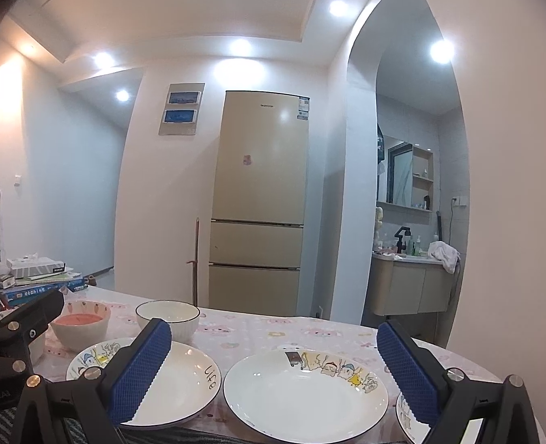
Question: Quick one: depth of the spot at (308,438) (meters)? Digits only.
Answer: 0.176

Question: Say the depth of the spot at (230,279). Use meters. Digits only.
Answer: 1.361

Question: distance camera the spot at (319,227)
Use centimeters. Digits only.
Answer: 194.4

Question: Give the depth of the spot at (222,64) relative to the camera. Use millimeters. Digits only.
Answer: 1886

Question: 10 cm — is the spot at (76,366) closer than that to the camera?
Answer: No.

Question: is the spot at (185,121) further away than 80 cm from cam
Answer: Yes.

